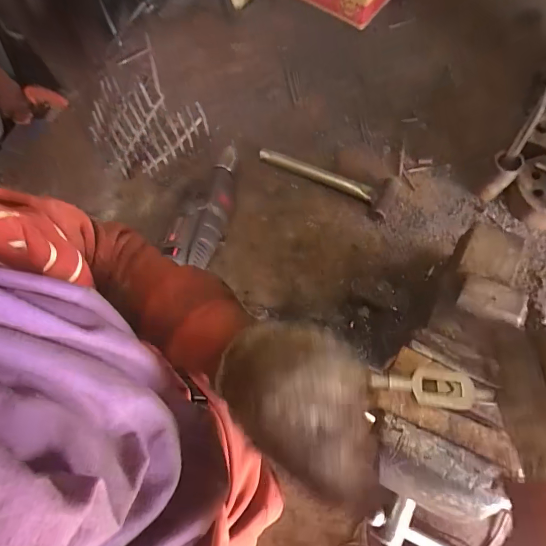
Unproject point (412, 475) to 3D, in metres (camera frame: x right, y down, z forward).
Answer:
(0.121, 0.177, 0.331)

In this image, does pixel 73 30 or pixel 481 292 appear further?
pixel 73 30

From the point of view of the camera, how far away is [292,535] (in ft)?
3.97

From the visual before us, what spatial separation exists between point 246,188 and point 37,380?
494mm

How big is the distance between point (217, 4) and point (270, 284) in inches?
21.65

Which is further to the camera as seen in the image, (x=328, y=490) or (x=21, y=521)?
(x=328, y=490)

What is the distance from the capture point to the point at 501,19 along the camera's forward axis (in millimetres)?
681

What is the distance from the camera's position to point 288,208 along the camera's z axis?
650 mm

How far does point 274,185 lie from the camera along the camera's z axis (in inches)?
26.04

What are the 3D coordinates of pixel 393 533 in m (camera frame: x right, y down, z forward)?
(0.122, 0.262, 0.382)

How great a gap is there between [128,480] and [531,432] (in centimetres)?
25.3

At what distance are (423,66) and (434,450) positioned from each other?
0.69 m

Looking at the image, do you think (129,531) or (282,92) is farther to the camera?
(282,92)

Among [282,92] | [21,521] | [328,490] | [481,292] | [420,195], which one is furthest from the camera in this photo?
[282,92]

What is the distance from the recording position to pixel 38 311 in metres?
0.20

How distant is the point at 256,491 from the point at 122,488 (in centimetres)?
33.4

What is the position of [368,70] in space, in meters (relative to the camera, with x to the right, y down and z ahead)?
(0.185, -0.390, 0.731)

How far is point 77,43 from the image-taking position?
40.36 inches

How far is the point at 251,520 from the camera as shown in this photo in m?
0.46

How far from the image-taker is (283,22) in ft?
2.41

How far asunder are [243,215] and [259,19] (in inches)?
16.30

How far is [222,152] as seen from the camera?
62.1cm

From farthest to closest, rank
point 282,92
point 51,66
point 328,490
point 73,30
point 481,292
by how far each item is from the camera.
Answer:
point 51,66 → point 73,30 → point 282,92 → point 481,292 → point 328,490
